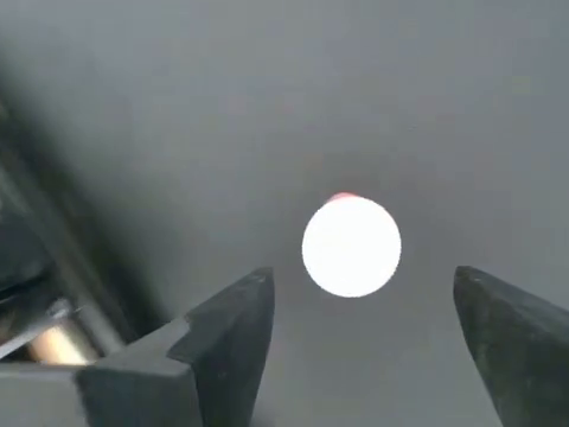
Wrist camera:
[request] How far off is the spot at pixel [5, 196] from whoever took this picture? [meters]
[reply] 0.148m
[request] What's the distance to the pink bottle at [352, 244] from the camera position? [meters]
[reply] 0.102m
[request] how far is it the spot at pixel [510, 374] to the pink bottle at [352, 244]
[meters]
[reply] 0.047m
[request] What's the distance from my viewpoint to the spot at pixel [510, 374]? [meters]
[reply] 0.072m
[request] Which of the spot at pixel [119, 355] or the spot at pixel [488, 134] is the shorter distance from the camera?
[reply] The spot at pixel [119, 355]
